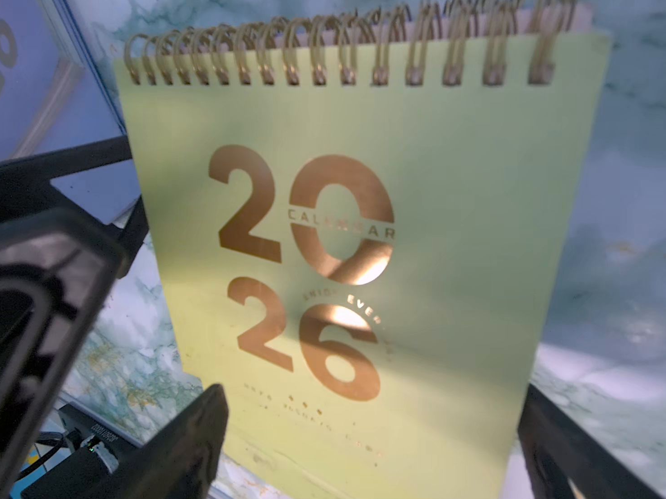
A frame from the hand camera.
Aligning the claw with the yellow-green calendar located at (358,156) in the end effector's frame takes zero inches left and three inches up.
